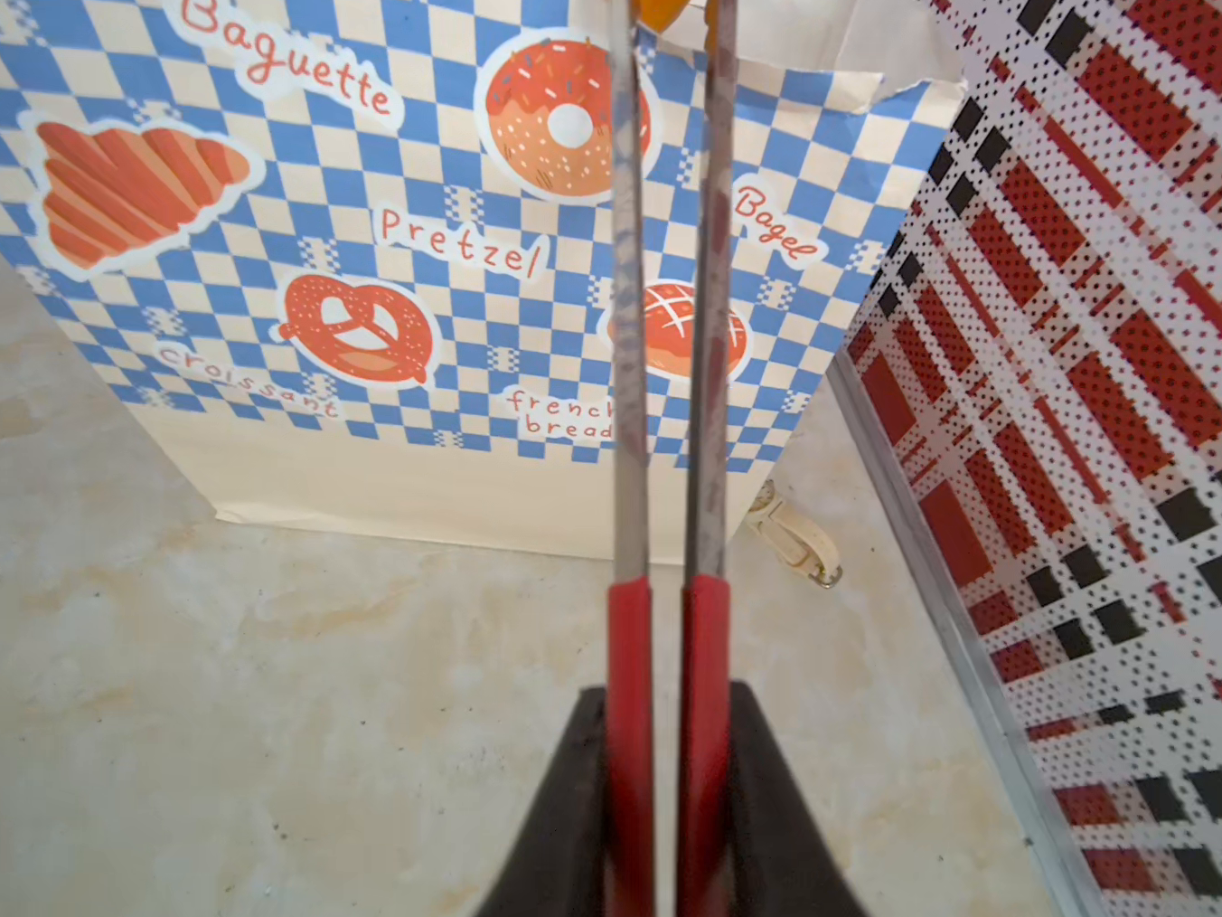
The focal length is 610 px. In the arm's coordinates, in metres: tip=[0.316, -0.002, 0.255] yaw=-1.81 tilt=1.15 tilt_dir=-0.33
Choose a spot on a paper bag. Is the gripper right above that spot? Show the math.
Paper bag: pixel (349, 188)
Going straight down, the gripper lands at: (562, 850)
Error right in the image: about -0.086 m
Error up in the image: about 0.130 m
Image right, in the arm's axes = (cos(yaw), sin(yaw)) = (cos(-1.81), sin(-1.81)) = (-0.237, -0.972)
Image up, in the arm's axes = (-sin(yaw), cos(yaw)) = (0.972, -0.237)
Move = error right * image right + error up * image up = -0.086 * (-0.237, -0.972) + 0.130 * (0.972, -0.237) = (0.147, 0.053) m
Goal = tip + move = (0.316, -0.002) + (0.147, 0.053) = (0.463, 0.051) m
Distance to move = sqrt(0.147^2 + 0.053^2) = 0.156 m
Lined up (within 0.02 m)? 0.156 >= 0.02, so no
